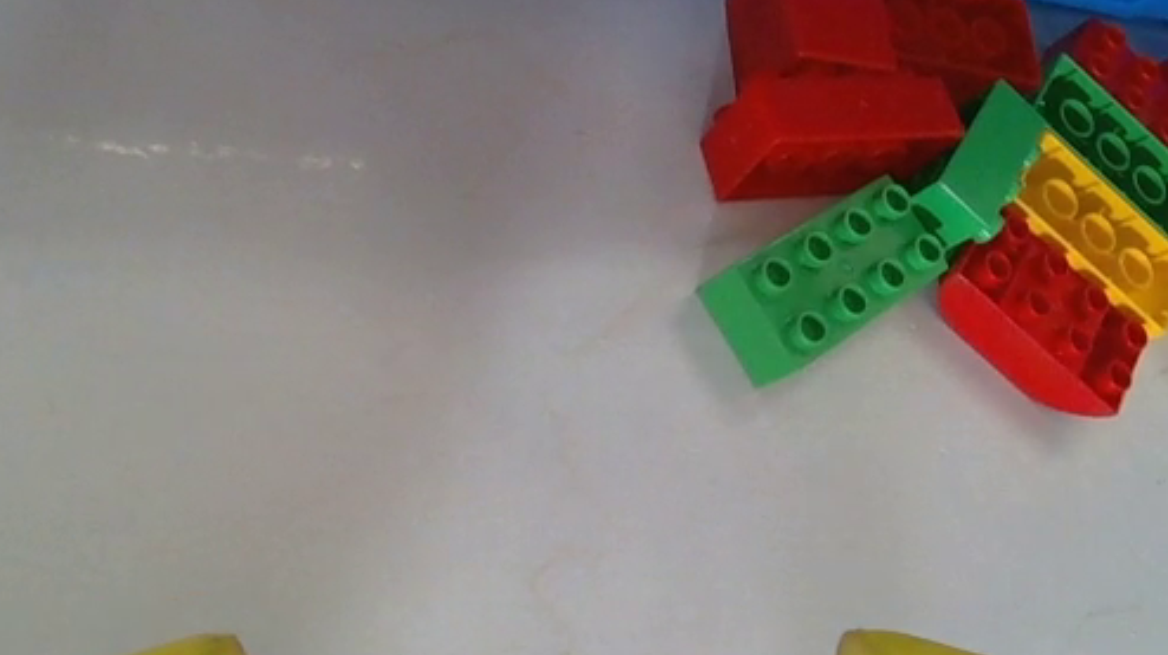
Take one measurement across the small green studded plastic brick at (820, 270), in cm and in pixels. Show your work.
True span: about 3.0 cm
Endpoints: (796, 231), (857, 329)
Span in pixels = sqrt((857 - 796)^2 + (329 - 231)^2) = 115 px
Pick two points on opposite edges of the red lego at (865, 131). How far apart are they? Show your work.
True span: about 7.1 cm
Endpoints: (702, 140), (962, 127)
Span in pixels = sqrt((962 - 702)^2 + (140 - 127)^2) = 260 px
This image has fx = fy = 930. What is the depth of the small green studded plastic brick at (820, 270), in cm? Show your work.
Distance from the camera = focal length * true span / span in pixels = 930 * 3.0 / 115 = 24.3 cm
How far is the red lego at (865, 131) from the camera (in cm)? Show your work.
Distance from the camera = focal length * true span / span in pixels = 930 * 7.1 / 260 = 25.4 cm
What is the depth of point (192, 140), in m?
0.218
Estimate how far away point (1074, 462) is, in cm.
27.7
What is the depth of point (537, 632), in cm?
21.2
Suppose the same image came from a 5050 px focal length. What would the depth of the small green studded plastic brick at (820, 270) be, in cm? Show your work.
Distance from the camera = focal length * true span / span in pixels = 5050 * 3.0 / 115 = 131.7 cm
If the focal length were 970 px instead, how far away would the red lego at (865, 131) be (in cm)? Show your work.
Distance from the camera = focal length * true span / span in pixels = 970 * 7.1 / 260 = 26.5 cm
